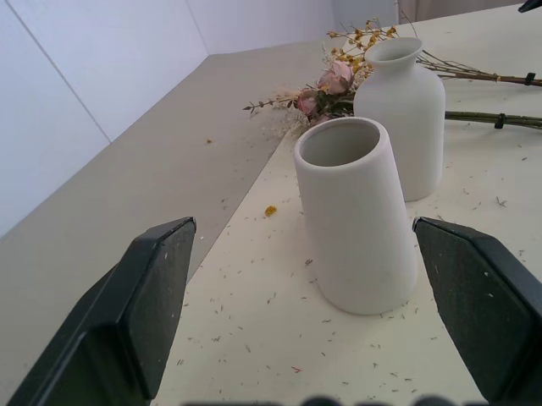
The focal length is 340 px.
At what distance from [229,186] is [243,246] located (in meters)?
0.113

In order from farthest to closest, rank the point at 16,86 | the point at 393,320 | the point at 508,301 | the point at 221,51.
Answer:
the point at 221,51 > the point at 16,86 > the point at 393,320 > the point at 508,301

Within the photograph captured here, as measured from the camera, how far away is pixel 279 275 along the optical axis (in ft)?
1.012

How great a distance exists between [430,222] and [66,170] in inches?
26.51

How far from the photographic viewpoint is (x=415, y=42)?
26.7 cm

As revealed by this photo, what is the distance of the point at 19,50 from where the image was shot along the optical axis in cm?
54.3

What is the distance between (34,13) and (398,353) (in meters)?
0.732

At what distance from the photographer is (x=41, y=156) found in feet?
1.901

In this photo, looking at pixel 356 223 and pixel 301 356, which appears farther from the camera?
pixel 301 356

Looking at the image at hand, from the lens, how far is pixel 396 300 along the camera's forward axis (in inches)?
9.89

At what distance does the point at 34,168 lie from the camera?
22.47 inches

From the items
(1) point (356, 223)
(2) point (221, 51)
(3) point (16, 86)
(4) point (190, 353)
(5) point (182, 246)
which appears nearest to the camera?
(5) point (182, 246)

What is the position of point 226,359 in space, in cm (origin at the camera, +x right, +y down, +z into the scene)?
(-3.8, 12.7, 27.1)

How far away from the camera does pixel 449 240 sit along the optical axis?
0.083 m

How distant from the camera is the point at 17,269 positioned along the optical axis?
44.7 cm

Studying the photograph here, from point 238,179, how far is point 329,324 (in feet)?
0.778

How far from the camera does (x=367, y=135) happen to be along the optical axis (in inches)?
8.04

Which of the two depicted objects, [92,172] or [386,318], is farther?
[92,172]

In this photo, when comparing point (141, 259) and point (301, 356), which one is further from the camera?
point (301, 356)

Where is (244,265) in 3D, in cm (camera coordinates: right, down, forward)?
(-2.8, 6.0, 33.0)

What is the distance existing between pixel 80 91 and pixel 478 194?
26.49 inches

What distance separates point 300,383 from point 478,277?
0.207 metres

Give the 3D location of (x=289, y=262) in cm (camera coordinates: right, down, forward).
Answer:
(1.6, 5.5, 31.6)
